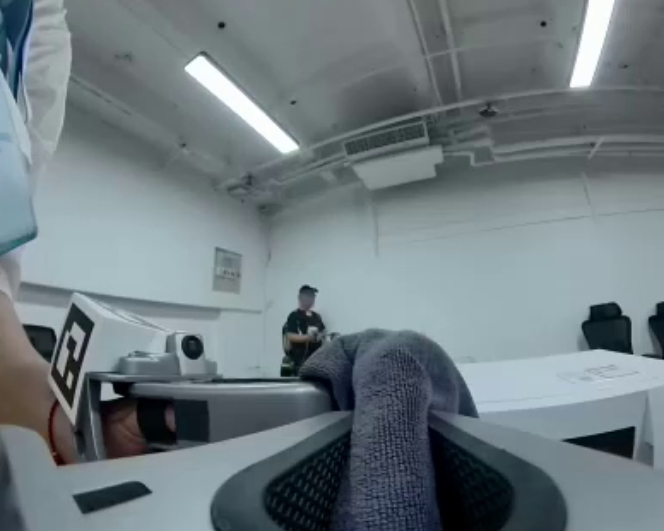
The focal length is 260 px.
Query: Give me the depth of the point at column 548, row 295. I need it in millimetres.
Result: Roughly 2056 millimetres
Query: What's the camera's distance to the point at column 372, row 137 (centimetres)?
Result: Roughly 248.6 centimetres
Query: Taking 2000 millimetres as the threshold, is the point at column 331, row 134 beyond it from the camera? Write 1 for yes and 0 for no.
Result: 1
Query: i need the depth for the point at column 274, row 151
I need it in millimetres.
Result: Roughly 3248 millimetres
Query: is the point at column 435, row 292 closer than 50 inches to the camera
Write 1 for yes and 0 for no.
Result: 0
